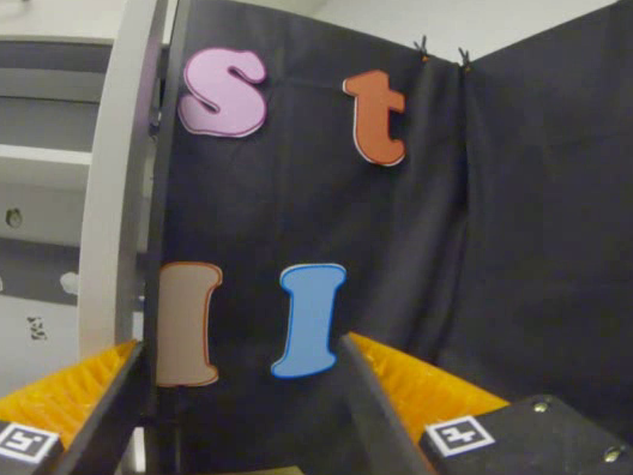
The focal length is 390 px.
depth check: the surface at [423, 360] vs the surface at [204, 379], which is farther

The surface at [423, 360] is farther.

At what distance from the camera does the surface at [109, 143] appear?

I'd say 0.127 m.

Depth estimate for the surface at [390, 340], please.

Its depth is about 0.913 m.

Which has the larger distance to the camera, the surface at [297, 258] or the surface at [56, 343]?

The surface at [297, 258].

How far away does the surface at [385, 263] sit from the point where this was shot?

About 0.902 m.

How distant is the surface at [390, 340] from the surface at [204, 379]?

Somewhere around 0.445 m.

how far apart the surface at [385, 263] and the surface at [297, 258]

Around 0.217 m, point to point.

